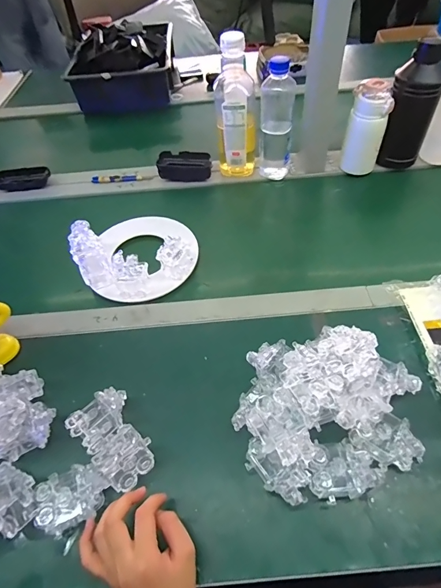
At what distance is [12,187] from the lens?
2.353 feet

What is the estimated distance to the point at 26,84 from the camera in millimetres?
1146

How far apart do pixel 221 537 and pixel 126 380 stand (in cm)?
21.1

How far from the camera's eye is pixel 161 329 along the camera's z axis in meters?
0.52

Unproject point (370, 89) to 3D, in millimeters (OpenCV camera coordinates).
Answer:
(262, -358, 602)

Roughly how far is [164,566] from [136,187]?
63.0cm

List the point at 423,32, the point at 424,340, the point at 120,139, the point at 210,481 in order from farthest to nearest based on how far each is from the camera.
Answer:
the point at 423,32 → the point at 120,139 → the point at 424,340 → the point at 210,481

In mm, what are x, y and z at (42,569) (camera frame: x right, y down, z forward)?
(-182, 282, 376)

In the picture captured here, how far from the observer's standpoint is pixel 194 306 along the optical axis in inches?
21.37

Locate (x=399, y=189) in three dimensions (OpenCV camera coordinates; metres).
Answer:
(0.389, -0.227, 0.749)

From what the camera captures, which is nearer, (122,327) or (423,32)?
(122,327)

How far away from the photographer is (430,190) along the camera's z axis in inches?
29.22

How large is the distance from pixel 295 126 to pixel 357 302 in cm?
43.2

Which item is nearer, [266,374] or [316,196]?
[266,374]

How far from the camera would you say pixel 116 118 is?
0.97 meters

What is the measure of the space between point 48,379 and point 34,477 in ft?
0.37

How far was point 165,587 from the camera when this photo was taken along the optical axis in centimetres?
31.4

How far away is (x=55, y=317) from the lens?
53.9cm

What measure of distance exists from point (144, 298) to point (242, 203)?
32.3 centimetres

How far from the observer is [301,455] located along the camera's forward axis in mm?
365

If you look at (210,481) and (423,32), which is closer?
(210,481)

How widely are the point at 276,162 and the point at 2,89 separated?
912mm

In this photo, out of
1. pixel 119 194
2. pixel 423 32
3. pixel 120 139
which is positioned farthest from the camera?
pixel 423 32
